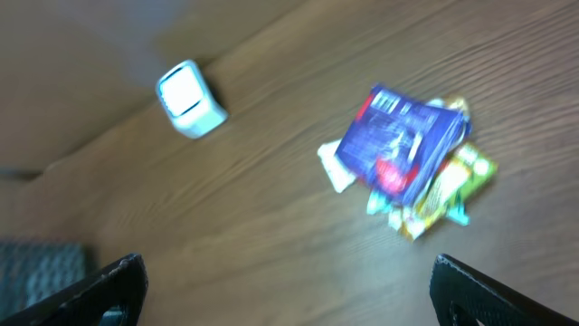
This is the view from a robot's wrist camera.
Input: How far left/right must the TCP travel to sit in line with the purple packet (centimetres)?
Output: Something like 13.6 cm to the right.
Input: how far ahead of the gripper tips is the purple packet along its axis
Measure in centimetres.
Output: Still 25.9 cm.
